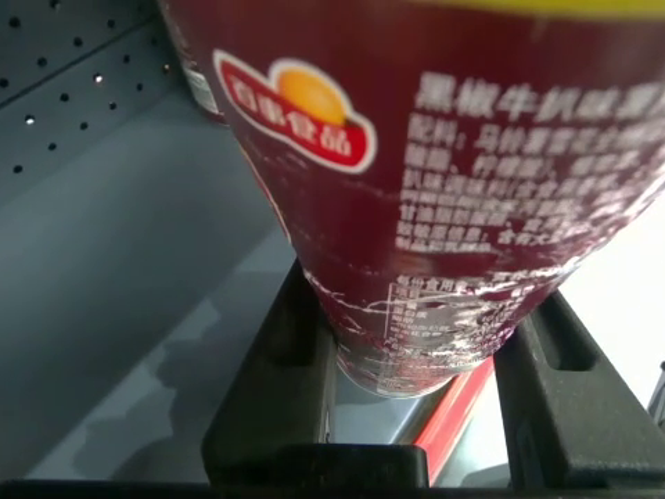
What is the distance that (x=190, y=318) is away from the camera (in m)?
0.263

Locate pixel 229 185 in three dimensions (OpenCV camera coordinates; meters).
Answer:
(-0.070, -0.044, 0.319)

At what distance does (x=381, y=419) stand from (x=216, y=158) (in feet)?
0.694

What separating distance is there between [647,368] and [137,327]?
432 mm

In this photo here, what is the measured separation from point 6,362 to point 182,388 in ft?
0.308

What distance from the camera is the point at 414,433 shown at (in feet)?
0.751

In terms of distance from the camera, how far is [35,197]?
31.4 cm

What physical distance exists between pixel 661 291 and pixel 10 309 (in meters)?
0.535

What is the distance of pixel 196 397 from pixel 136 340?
4.9 centimetres

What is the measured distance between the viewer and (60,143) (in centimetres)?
32.0

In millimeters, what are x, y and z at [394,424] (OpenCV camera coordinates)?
(32, 90, 230)

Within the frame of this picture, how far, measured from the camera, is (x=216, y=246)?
291mm

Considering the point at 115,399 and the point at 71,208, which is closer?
the point at 115,399

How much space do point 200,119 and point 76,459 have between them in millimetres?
237

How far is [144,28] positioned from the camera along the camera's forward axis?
327mm

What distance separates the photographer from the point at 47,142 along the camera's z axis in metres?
0.313

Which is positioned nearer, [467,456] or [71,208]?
[467,456]

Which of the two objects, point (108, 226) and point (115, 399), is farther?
point (108, 226)

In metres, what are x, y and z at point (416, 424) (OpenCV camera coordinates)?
(0.044, 0.091, 0.231)

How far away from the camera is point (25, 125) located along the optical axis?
29.7 cm

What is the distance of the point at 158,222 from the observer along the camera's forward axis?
0.302 meters
